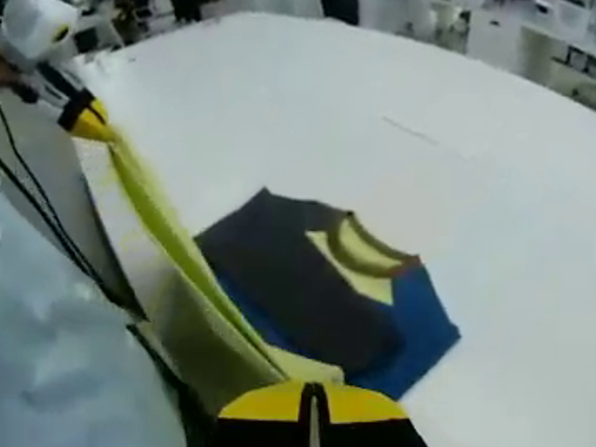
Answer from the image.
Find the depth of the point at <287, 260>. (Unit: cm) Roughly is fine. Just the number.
45
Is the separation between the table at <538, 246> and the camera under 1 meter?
Yes.
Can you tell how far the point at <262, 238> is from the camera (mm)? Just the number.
483
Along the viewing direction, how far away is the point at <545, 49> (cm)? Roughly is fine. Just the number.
209
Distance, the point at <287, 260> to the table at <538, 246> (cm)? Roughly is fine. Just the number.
36
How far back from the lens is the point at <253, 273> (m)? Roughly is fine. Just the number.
0.44
